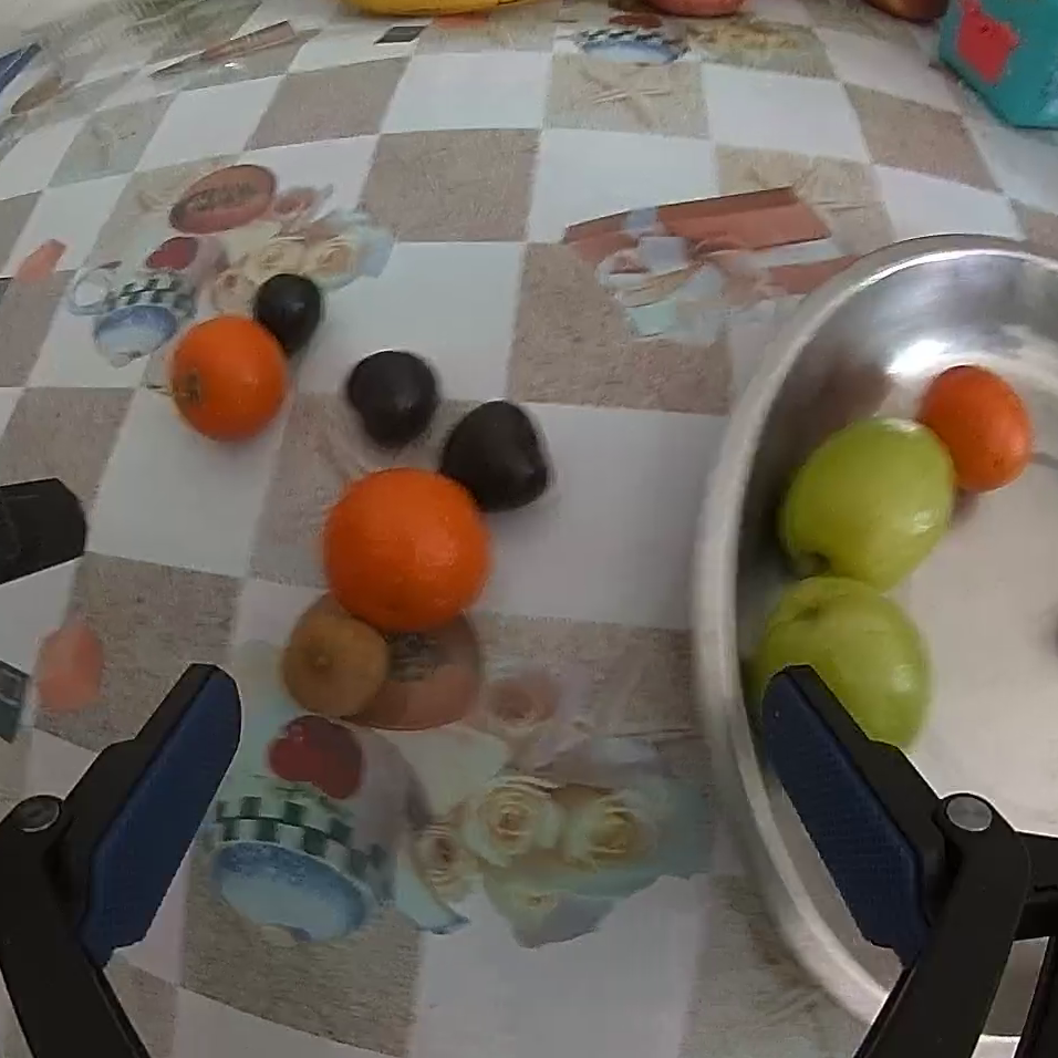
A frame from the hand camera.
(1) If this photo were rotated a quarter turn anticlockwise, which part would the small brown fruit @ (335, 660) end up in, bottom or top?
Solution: bottom
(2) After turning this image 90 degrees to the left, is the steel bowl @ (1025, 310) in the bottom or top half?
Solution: top
